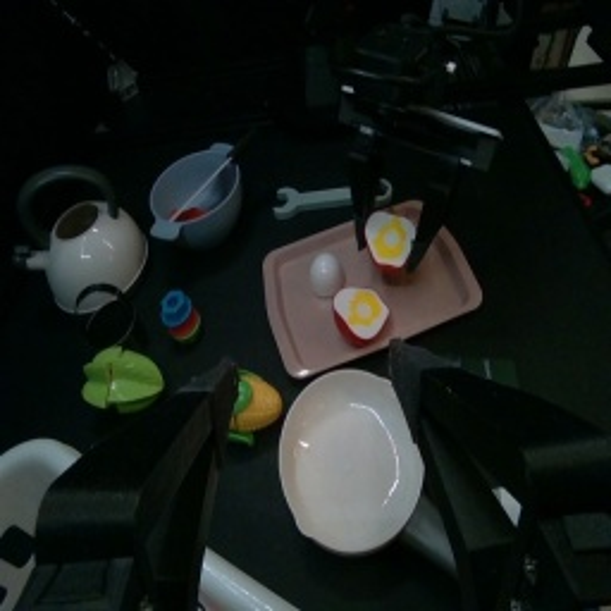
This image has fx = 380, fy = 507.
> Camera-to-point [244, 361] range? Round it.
41 cm
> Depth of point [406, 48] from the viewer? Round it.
29 cm
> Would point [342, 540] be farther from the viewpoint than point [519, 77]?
no
